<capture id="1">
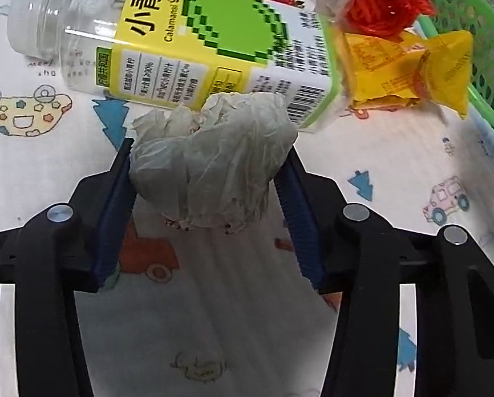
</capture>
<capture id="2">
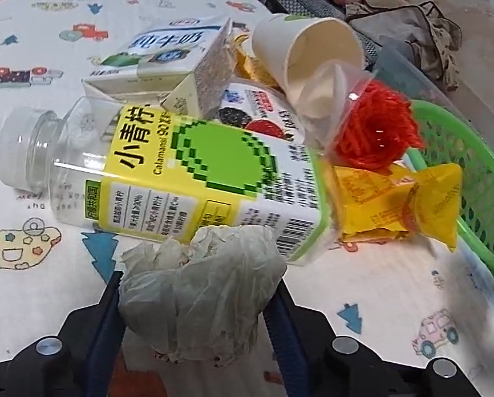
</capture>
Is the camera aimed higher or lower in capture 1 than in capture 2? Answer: lower
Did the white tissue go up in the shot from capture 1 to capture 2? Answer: no
